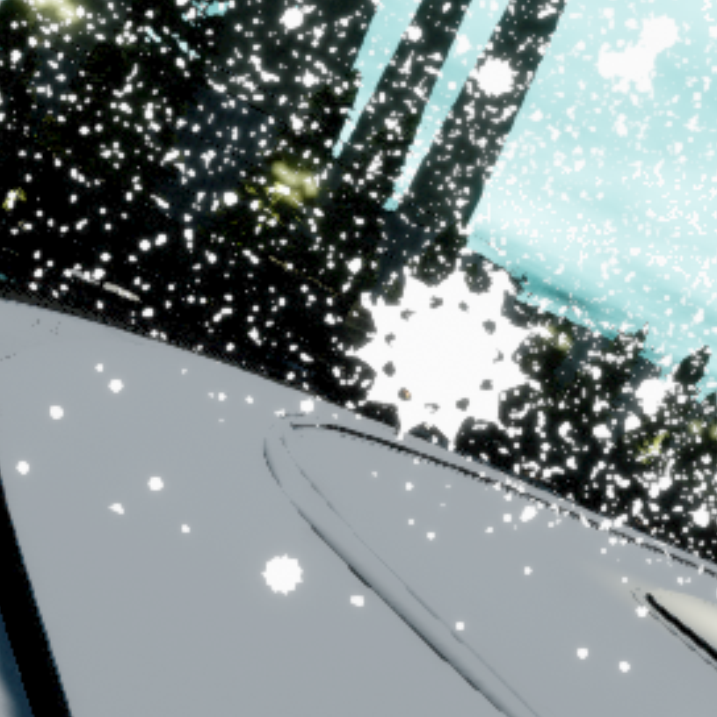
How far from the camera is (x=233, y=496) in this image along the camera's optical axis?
11.6 metres

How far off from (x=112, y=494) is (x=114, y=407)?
16.5 ft

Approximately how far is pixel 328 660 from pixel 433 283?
2200 inches

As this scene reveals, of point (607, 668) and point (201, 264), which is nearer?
point (607, 668)

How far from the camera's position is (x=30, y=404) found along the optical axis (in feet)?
36.3

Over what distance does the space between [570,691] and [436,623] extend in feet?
8.04

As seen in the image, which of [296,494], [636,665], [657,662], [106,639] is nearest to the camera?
[106,639]

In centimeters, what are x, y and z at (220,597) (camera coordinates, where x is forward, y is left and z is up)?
(748, 129, -221)

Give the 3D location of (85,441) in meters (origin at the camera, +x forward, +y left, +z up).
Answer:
(10.61, 3.60, -1.10)

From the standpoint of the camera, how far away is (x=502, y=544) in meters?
22.6

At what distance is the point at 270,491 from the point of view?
1322cm

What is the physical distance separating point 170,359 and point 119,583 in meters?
18.8

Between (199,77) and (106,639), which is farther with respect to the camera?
(199,77)

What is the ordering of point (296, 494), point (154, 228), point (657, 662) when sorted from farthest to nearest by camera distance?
point (154, 228), point (657, 662), point (296, 494)

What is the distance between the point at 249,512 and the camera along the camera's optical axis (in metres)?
11.2

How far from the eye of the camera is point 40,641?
16.9 feet

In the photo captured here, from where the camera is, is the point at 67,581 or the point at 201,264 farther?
the point at 201,264

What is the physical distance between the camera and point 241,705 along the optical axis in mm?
5627

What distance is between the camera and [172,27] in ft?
148

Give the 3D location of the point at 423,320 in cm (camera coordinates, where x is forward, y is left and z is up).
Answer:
(102, -7, 4)

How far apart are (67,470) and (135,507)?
2.91ft

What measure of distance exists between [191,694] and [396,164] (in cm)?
4947

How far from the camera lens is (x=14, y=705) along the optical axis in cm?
503
